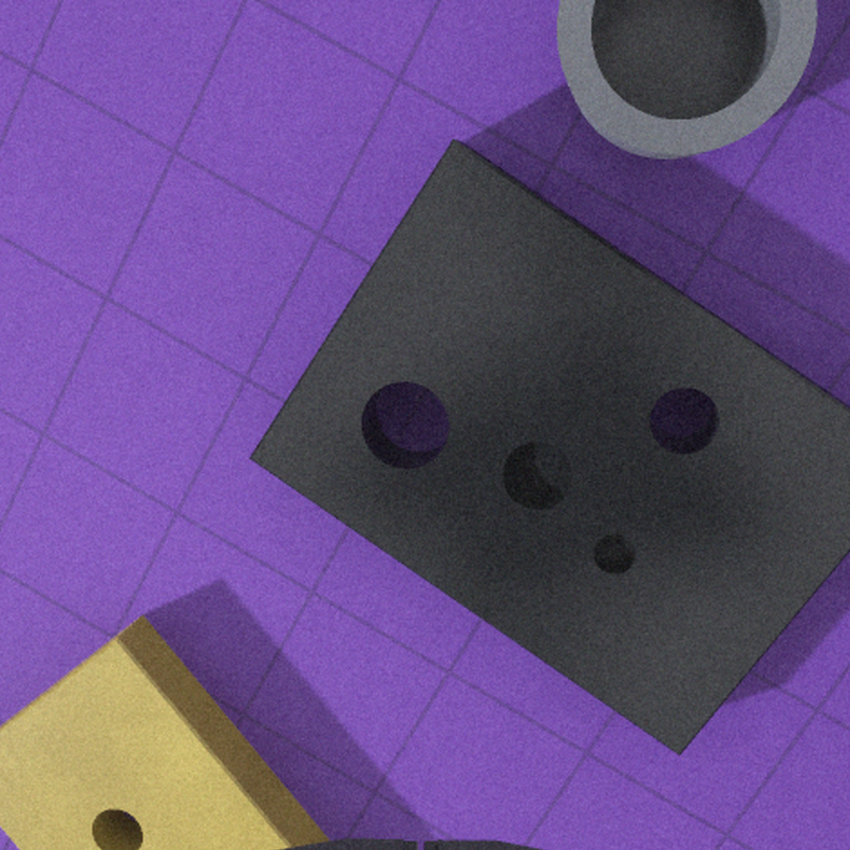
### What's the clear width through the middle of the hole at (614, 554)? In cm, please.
0.7 cm.

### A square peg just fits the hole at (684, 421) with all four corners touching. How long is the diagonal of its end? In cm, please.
1.1 cm.

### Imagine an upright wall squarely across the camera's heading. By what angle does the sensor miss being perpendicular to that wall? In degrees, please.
14°.

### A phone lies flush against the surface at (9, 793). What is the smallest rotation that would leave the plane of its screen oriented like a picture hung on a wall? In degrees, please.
90°.

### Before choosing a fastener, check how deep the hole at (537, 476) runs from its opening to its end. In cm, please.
0.4 cm.

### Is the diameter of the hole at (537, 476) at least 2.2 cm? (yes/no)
No.

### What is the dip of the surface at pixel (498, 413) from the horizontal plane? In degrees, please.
0°.

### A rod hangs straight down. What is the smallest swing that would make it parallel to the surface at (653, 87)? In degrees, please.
90°.

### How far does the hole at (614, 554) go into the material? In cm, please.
0.3 cm.

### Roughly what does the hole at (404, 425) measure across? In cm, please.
1.5 cm.

